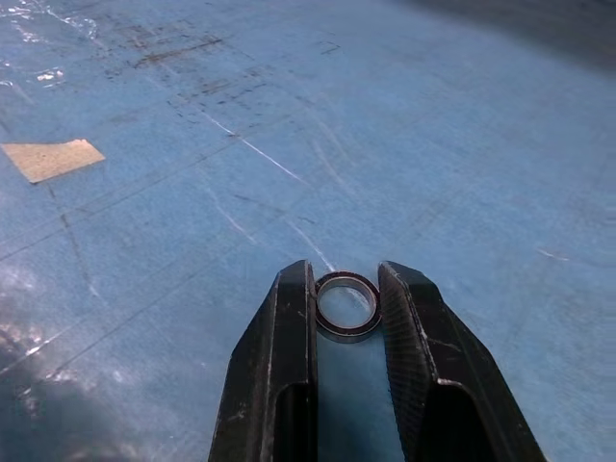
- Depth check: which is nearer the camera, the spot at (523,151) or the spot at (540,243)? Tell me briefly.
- It's the spot at (540,243).
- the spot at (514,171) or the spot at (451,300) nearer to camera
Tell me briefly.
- Going with the spot at (451,300).
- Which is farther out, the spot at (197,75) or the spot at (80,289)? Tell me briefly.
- The spot at (197,75) is the more distant one.
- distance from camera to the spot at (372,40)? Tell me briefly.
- About 23.9 cm from the camera.
